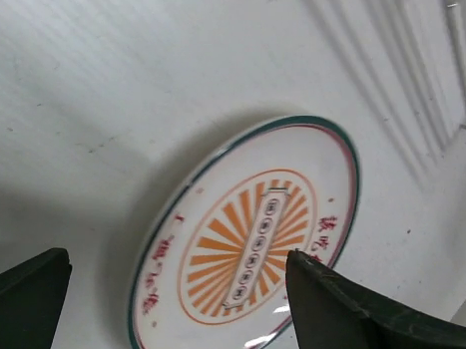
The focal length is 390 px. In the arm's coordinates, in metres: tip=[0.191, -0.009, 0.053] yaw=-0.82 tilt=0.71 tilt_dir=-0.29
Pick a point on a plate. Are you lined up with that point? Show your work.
Plate: pixel (274, 191)
Where the gripper would land, going straight down: (121, 211)
Offset right in the image ≈ 0.092 m
Offset up in the image ≈ -0.015 m, after correcting for the viewing angle (in raw pixels, the point is above the landing spot)
Image right, in the arm's axes = (cos(yaw), sin(yaw)) = (cos(-0.82), sin(-0.82)) = (0.682, -0.731)
Image up, in the arm's axes = (-sin(yaw), cos(yaw)) = (0.731, 0.682)
Move = offset right * image right + offset up * image up = 0.092 * (0.682, -0.731) + (-0.015) * (0.731, 0.682) = (0.052, -0.077) m
Goal = tip + move = (0.191, -0.009) + (0.052, -0.077) = (0.243, -0.086) m
Length of the move = sqrt(0.052^2 + (-0.077)^2) = 0.093 m
Lined up (within 0.02 m)? 0.093 >= 0.02, so no
